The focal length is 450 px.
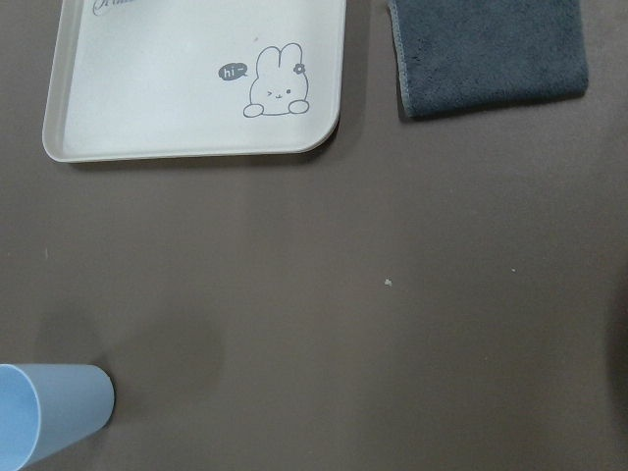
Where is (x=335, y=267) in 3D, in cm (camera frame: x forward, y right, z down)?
(34.3, 1.5, 2.5)

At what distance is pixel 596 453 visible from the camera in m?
0.27

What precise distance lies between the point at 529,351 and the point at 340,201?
0.545 ft

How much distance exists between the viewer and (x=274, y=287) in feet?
1.17

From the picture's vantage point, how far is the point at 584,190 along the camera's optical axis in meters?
0.29

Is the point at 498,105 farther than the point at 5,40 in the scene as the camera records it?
No

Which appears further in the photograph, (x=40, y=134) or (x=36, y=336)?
(x=40, y=134)

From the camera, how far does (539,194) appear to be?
0.30 m

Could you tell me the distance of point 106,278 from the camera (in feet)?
1.36

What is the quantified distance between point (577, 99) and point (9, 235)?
0.52 meters

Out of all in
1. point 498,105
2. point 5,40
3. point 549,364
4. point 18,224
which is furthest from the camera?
point 5,40

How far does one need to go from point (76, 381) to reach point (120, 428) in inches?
2.41

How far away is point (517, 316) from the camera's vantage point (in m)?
0.30

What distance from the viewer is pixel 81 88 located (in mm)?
457

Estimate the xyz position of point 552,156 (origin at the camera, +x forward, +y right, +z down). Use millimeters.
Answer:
(304, 159, -52)

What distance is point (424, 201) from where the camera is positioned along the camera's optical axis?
0.33m

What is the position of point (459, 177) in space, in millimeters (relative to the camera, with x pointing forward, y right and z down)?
(322, 102, -40)

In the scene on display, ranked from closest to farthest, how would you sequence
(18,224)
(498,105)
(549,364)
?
(549,364) < (498,105) < (18,224)

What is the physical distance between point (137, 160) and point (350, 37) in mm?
220

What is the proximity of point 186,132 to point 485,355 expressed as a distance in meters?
0.30

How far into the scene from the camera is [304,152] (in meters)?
0.36

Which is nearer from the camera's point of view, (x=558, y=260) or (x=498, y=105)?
(x=558, y=260)

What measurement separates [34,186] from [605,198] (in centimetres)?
50.2
